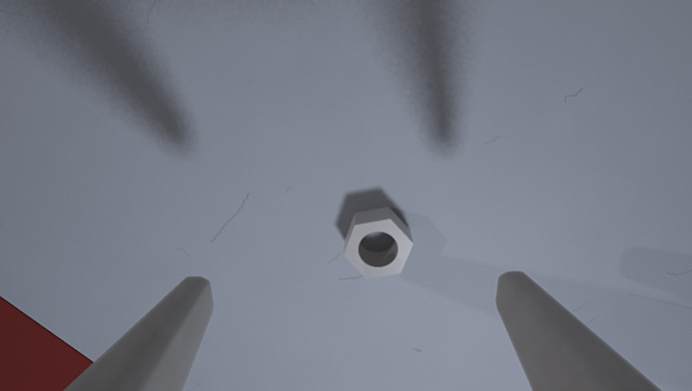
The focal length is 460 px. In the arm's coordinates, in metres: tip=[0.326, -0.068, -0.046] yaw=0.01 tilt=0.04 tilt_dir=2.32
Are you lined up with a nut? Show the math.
Nut: pixel (380, 259)
Spot straight below the gripper: (355, 233)
Gap right in the image ≈ 0.008 m
Gap up in the image ≈ -0.012 m
Image right, in the arm's axes = (cos(yaw), sin(yaw)) = (cos(0.01), sin(0.01)) = (1.000, 0.010)
Image up, in the arm's axes = (-sin(yaw), cos(yaw)) = (-0.010, 1.000)
Move = gap right × image right + gap up × image up = 0.008 × (1.000, 0.010) + (-0.012) × (-0.010, 1.000) = (0.008, -0.012) m
Target = tip + move = (0.326, -0.068) + (0.008, -0.012) = (0.334, -0.080) m
Distance to move = √(0.008² + (-0.012)²) = 0.014 m
Lined up (within 0.02 m)? 0.014 < 0.02, so yes
